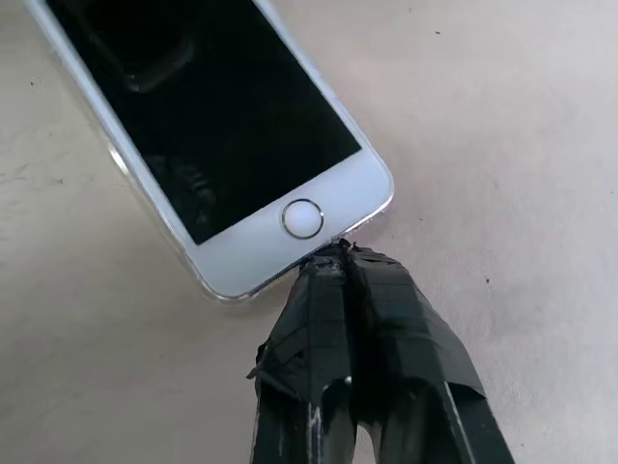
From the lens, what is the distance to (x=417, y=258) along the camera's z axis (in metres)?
0.108

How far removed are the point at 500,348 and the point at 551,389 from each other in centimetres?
1.8

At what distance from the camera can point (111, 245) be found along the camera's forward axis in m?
0.097

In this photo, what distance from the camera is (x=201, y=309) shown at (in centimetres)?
9.4

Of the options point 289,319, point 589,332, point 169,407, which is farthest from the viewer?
point 589,332

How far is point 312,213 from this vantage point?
0.324ft

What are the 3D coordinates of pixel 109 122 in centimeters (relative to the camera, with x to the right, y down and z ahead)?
(-5.0, -2.8, 9.8)

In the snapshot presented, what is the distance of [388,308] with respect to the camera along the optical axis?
0.065 m

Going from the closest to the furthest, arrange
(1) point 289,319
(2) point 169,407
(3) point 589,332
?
(1) point 289,319 < (2) point 169,407 < (3) point 589,332

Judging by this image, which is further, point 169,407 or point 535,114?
point 535,114

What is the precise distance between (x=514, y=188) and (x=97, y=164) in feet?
0.407

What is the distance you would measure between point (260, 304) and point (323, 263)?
2.4cm

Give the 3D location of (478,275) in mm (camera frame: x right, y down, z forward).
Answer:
(51, 13, 110)

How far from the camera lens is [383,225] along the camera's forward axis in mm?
106

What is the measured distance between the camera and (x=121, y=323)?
0.306ft

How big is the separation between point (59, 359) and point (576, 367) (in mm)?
138

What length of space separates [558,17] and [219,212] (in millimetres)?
149

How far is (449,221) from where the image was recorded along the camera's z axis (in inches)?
4.44

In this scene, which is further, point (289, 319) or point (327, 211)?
point (327, 211)

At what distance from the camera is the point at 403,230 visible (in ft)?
0.354

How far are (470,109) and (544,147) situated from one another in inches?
1.12

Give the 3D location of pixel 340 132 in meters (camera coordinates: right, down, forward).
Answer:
(0.010, -0.028, 0.108)
